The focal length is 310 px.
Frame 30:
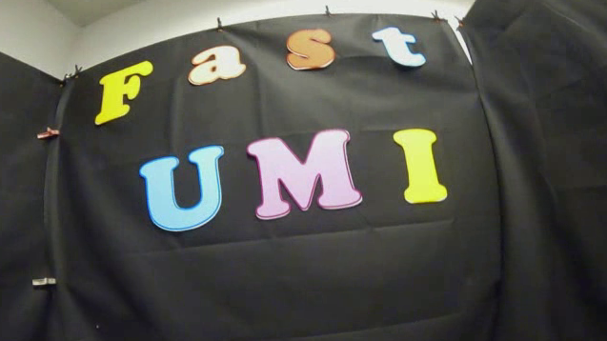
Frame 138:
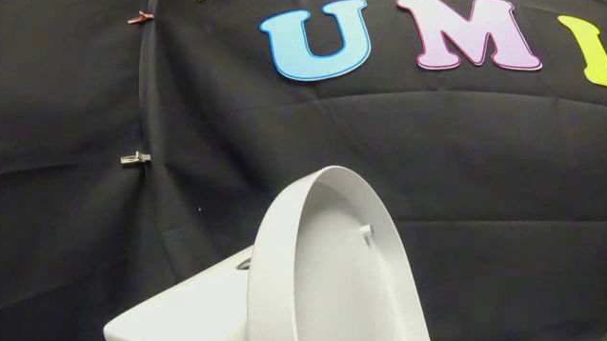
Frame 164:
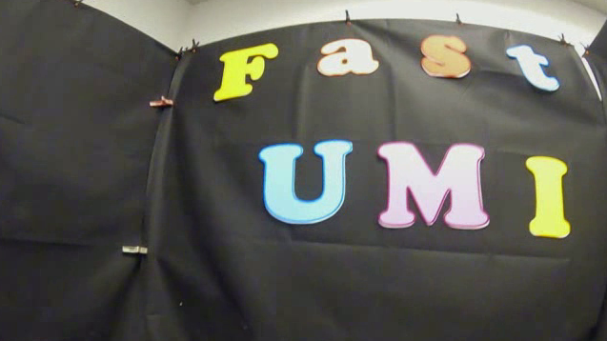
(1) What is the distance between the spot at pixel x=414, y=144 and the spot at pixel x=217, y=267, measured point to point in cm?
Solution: Around 82.6 centimeters
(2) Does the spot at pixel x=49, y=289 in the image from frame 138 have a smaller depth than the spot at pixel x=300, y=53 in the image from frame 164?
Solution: Yes
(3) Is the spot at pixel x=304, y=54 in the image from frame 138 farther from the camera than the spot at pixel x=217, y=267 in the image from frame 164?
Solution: No
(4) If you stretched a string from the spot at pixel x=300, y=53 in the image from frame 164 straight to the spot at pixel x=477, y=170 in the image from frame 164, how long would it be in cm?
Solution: Around 94.8 centimeters
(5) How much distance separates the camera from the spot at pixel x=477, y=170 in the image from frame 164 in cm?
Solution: Around 90.7 centimeters
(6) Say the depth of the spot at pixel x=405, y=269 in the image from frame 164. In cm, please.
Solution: Around 83.8 centimeters
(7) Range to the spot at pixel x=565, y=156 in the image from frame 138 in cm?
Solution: Around 58.2 centimeters
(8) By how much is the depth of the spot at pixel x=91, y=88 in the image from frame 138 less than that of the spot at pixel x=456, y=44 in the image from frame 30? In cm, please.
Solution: 42.5 centimeters
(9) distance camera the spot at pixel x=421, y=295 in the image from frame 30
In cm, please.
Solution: Around 87.3 centimeters
